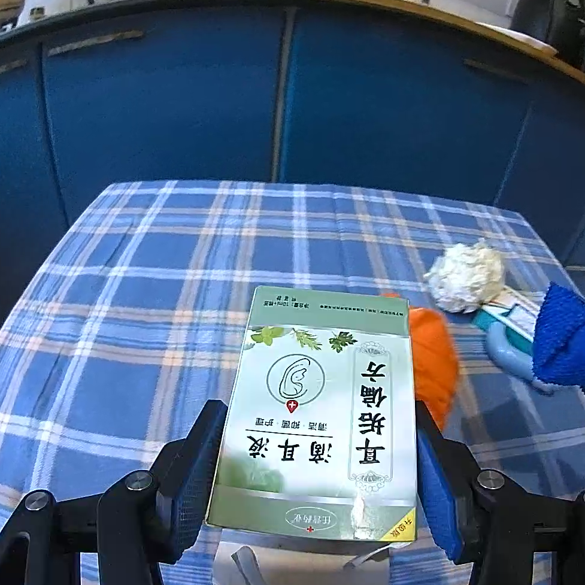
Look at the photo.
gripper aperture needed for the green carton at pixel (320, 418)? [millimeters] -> 54
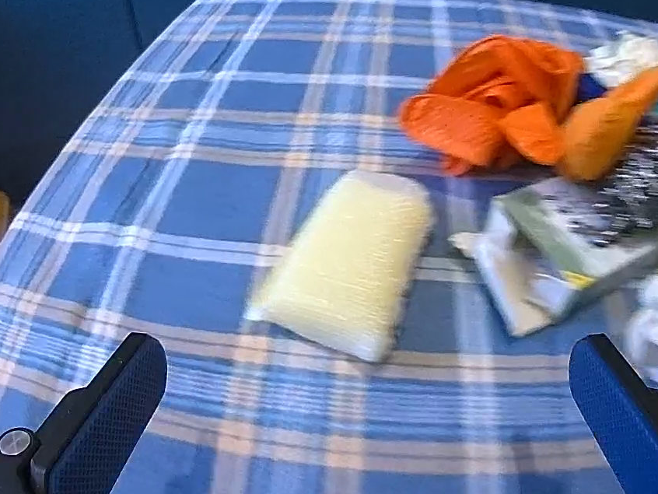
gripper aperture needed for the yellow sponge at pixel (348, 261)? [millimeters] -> 51
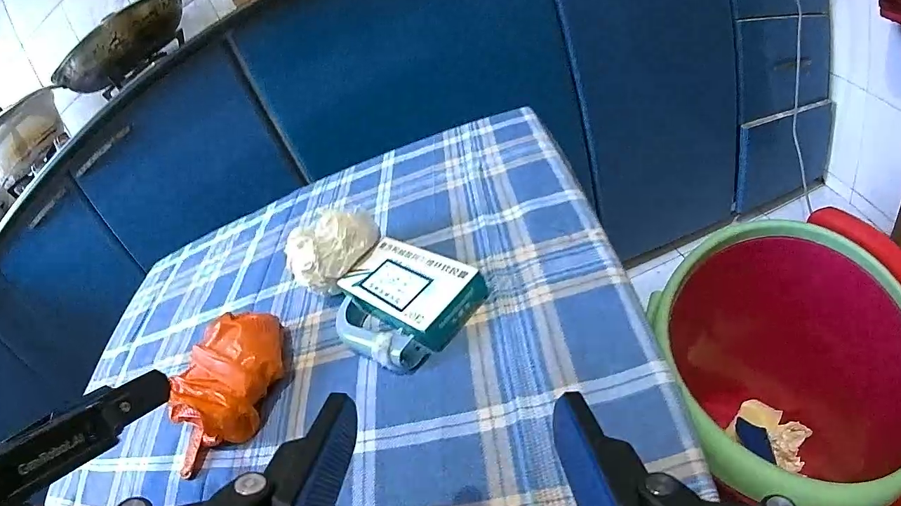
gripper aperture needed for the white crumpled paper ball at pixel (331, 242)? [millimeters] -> 63
